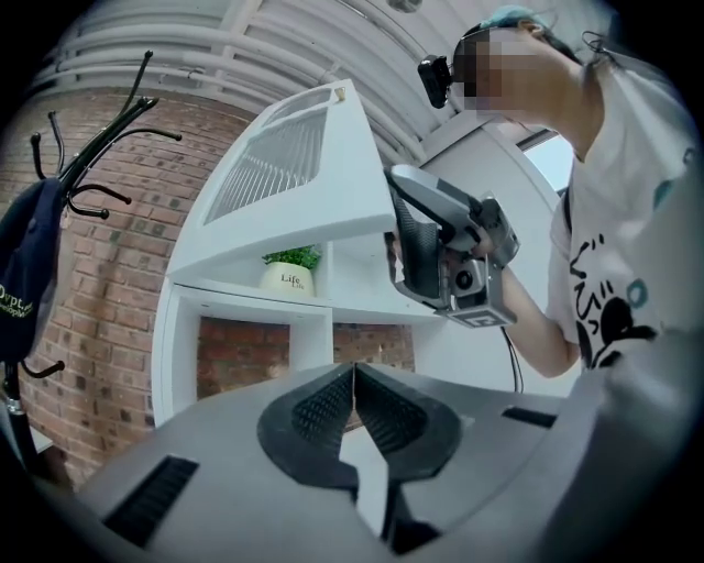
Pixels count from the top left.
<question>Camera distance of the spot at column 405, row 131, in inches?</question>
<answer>About 50.6 in.</answer>
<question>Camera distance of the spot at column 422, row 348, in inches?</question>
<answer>About 33.7 in.</answer>
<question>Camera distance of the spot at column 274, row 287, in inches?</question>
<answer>About 12.2 in.</answer>
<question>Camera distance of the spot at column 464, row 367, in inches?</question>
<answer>About 35.4 in.</answer>
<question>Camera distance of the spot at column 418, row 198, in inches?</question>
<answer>About 5.0 in.</answer>
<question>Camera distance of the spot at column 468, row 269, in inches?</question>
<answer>About 5.4 in.</answer>
